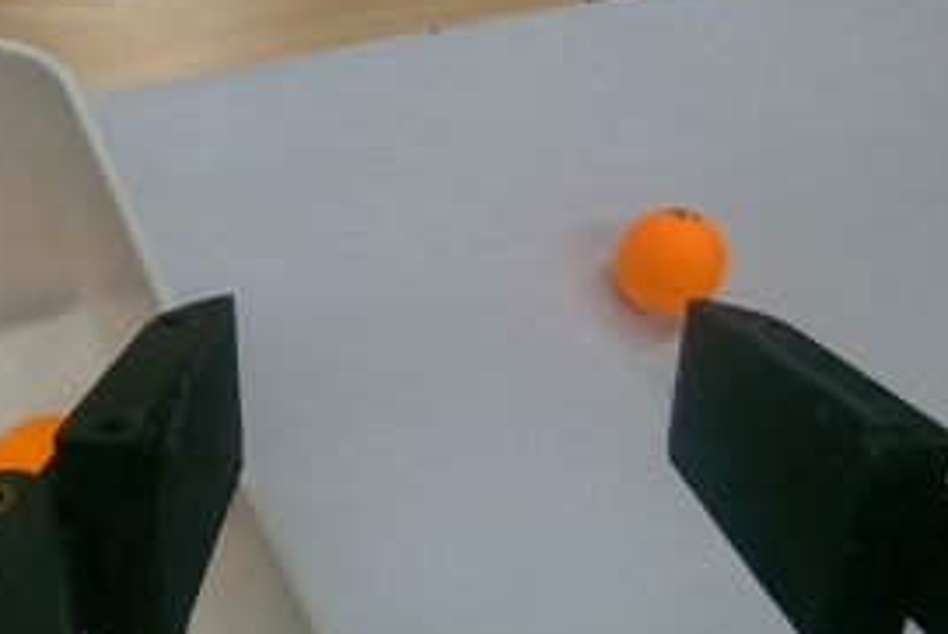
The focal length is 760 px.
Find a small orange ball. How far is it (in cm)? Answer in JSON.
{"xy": [673, 246], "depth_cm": 27.7}
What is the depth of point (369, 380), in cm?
26.3
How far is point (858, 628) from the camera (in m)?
0.07
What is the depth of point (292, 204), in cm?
29.6
